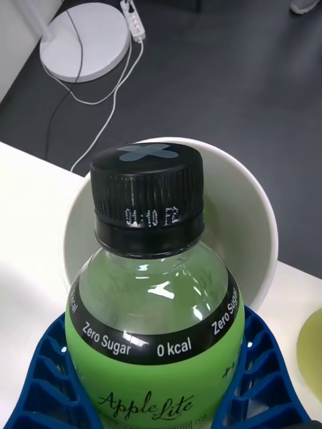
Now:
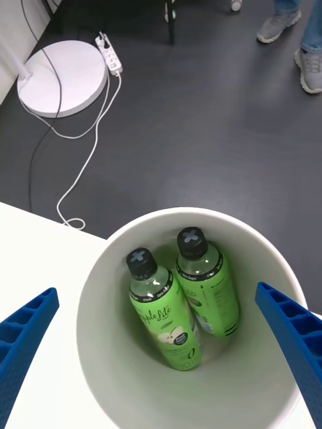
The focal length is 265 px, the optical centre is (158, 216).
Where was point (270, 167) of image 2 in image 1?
[287, 146]
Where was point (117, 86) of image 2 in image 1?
[138, 53]
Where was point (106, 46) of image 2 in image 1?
[130, 10]
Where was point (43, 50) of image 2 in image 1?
[67, 11]
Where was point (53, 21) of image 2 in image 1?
out of view
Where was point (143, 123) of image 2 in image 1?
[162, 92]
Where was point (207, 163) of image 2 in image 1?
[222, 138]
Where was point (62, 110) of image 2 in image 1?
[81, 75]
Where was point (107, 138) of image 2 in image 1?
[125, 106]
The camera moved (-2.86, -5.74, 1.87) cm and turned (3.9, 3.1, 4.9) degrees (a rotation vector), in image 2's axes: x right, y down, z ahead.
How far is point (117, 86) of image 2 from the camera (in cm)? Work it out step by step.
Same point in image 1: (138, 53)
Lens distortion: too large to triangulate
Estimated depth ≈ 156.2 cm
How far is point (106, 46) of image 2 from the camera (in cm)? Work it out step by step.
Same point in image 1: (130, 10)
Lens distortion: too large to triangulate
Estimated depth ≈ 165.1 cm
